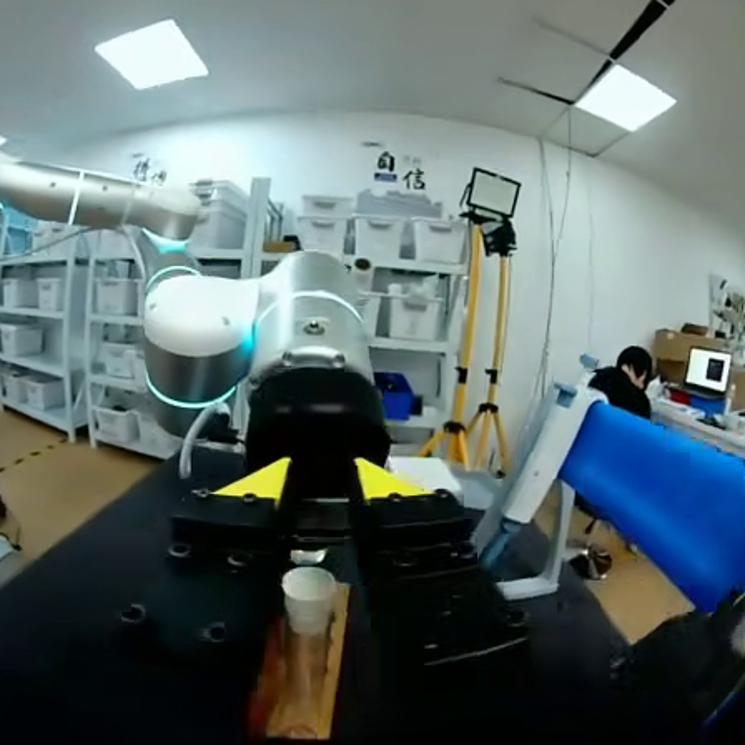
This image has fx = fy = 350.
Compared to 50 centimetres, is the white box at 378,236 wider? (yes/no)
no

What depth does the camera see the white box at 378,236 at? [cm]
182.1 centimetres

